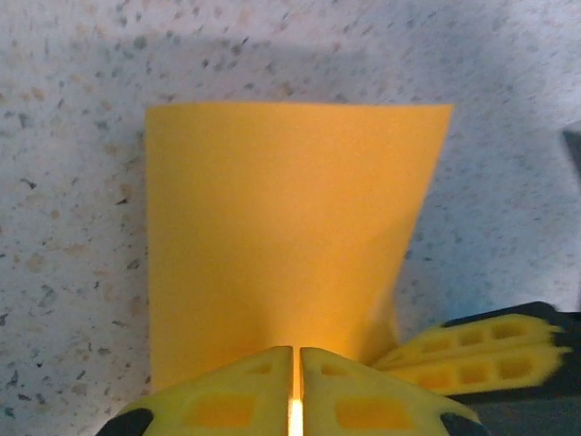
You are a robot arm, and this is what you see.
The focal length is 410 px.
<question>Depth of the sheet at (280,240) from the viewer in centimeters?</question>
<answer>12.5 cm</answer>
<question>Depth of pixel (391,33) from the viewer in centimeters?</question>
<answer>16.4 cm</answer>
<question>Depth of pixel (60,321) from the viewer in centimeters?</question>
<answer>10.1 cm</answer>
<question>Depth of pixel (433,224) from the viewer in centimeters?</question>
<answer>17.2 cm</answer>
<question>Depth of pixel (227,3) from the viewer in centimeters?</question>
<answer>12.8 cm</answer>
<question>Depth of pixel (440,212) from the viewer in centimeters?</question>
<answer>17.4 cm</answer>
<question>How distant is pixel (440,212) from the sheet at (280,240) in centimeters?</question>
<answer>8.3 cm</answer>
